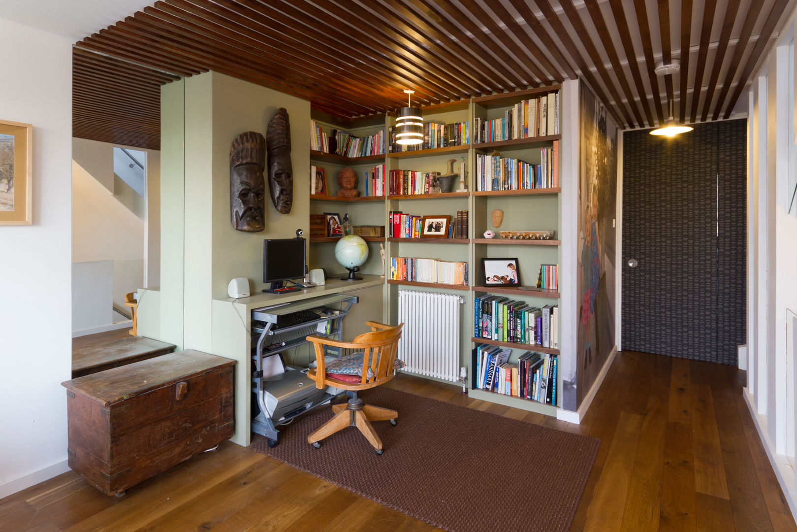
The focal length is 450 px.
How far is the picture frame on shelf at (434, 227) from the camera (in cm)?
423.0
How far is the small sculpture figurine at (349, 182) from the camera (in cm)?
462.9
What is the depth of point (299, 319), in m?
3.323
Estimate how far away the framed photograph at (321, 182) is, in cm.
438.3
